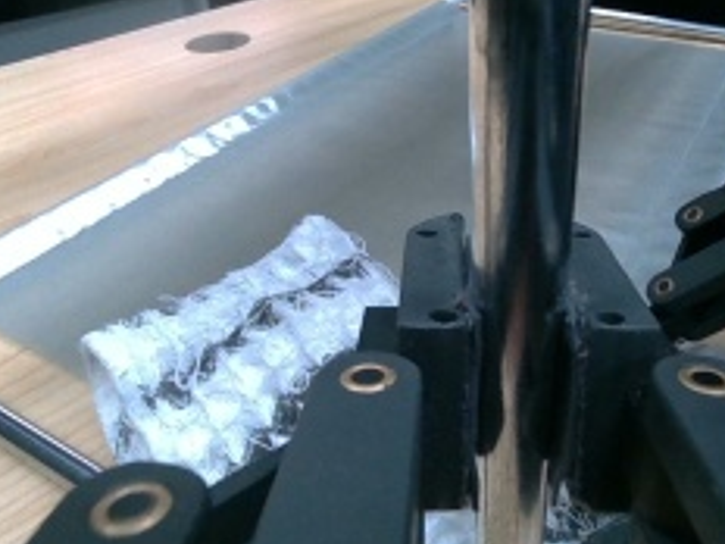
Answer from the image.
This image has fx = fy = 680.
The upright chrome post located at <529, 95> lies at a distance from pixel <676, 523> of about 4.5 centimeters.
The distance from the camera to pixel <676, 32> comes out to 48.3 centimeters.
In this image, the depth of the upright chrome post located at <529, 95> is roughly 6.6 centimeters.
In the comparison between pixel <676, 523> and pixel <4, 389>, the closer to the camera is pixel <676, 523>.
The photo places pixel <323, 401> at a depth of 7.0 centimeters.
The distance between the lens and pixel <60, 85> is 48.9 centimeters.
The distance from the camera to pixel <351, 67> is 47.2 centimeters.
